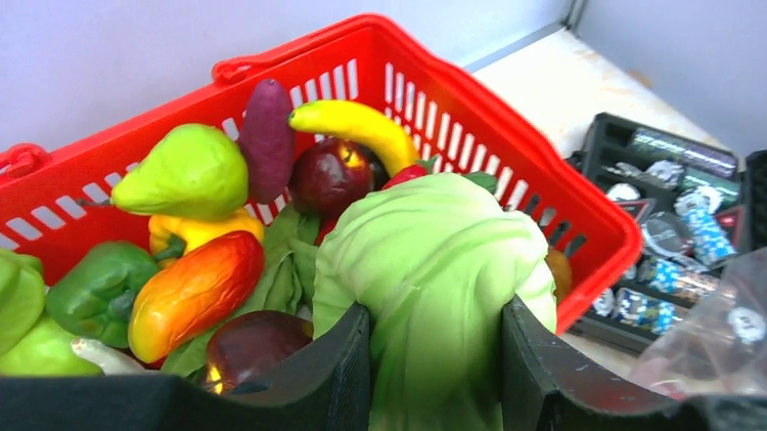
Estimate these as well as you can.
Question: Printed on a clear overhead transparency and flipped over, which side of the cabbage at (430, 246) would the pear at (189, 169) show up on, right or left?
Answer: right

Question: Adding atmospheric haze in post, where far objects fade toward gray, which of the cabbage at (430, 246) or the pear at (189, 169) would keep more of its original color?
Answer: the cabbage

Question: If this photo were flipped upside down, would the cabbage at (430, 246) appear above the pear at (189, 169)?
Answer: yes

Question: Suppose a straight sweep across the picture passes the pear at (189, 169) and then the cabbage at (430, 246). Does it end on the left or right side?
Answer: right

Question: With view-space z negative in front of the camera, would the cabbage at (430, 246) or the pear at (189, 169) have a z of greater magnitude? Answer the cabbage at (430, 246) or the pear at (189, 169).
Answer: the pear

